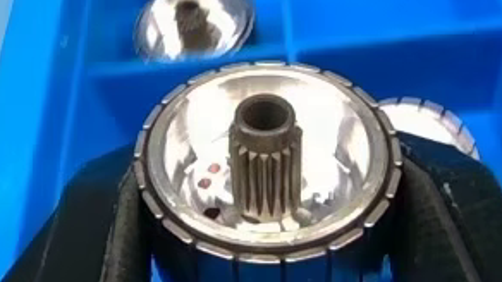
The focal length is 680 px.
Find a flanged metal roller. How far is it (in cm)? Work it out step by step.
Location: (269, 184)
Edge pixels: (138, 186), (390, 214)
Size in pixels = √((390 - 138)² + (214 - 186)²) = 254 px
Physical size ≈ 3.1 cm
Depth = focal length · physical size / size in pixels = 680 · 3.1 / 254 = 8.3 cm
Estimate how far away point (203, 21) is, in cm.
18.1
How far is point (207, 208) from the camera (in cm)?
8.8
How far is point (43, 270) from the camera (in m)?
0.071
